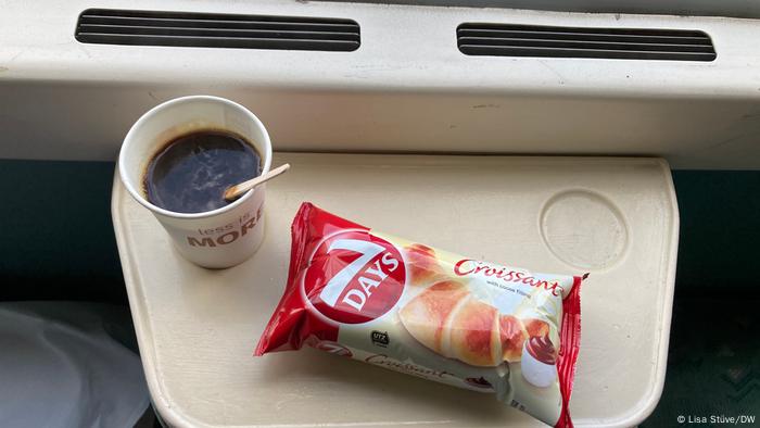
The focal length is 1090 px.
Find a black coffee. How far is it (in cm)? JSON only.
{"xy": [200, 171], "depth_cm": 60.3}
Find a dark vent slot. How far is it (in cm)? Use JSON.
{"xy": [217, 30], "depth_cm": 62.1}
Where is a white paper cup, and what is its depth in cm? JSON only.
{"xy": [207, 226], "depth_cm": 58.1}
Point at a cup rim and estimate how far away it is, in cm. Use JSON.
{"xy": [171, 104], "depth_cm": 59.3}
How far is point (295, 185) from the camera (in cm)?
66.3
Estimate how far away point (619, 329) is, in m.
0.63
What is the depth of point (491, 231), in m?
0.66
